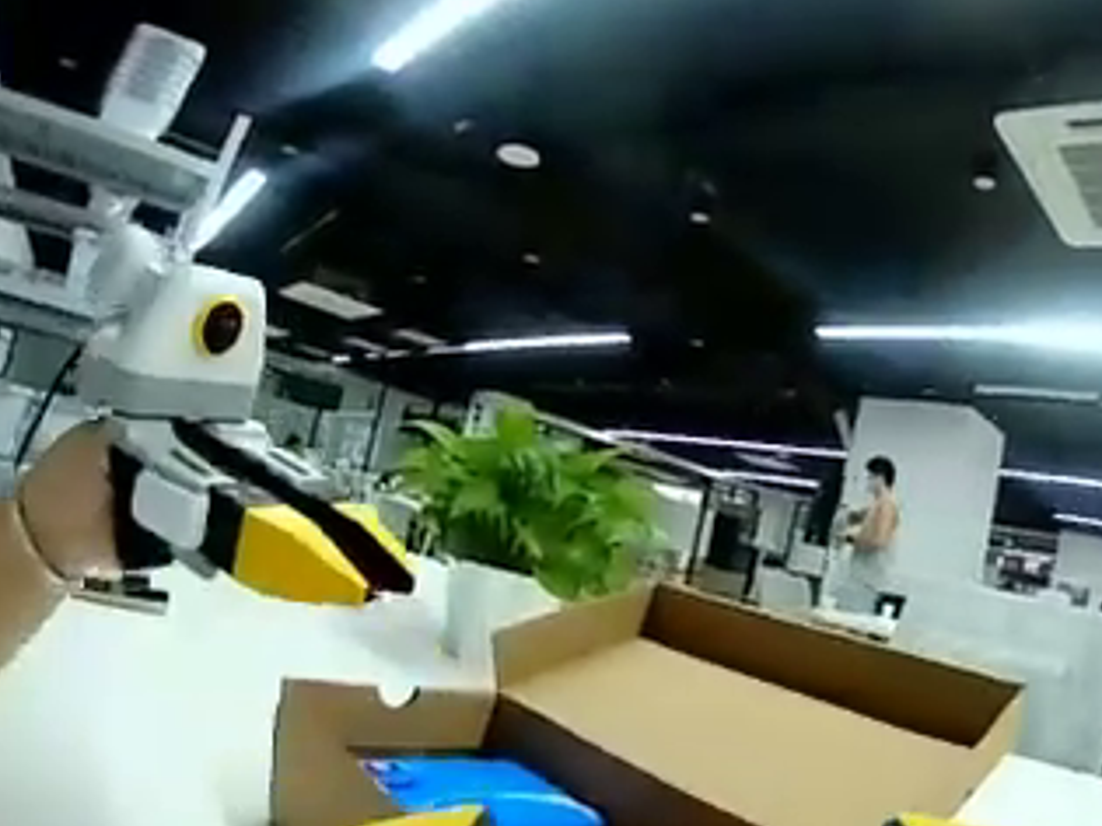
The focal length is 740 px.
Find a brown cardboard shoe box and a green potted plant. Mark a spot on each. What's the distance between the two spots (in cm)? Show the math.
Brown cardboard shoe box: at (746, 747), depth ≈ 38.9 cm
Green potted plant: at (537, 512), depth ≈ 89.2 cm
Difference across the image ≈ 23.0 cm
Depth difference = 89.2 − 38.9 = 50.3 cm
Total distance = √(difference across the image² + depth difference²) = √(23.0² + 50.3²) = 55.3 cm
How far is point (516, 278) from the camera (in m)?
4.863
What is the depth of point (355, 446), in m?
5.288
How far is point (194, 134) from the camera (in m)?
3.323
